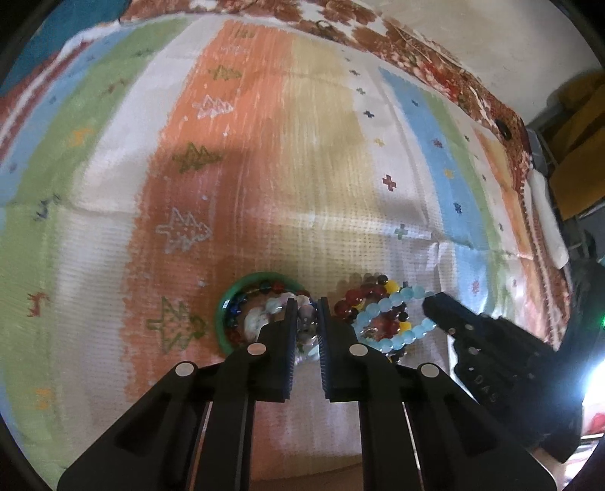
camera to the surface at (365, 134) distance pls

About 25 centimeters.

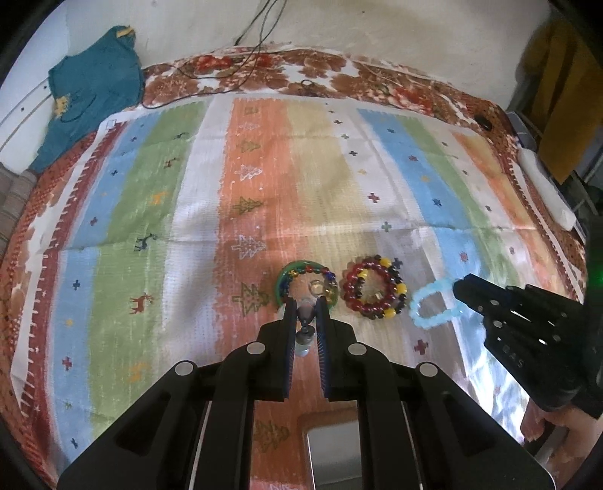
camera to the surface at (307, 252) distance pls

About 29 centimeters.

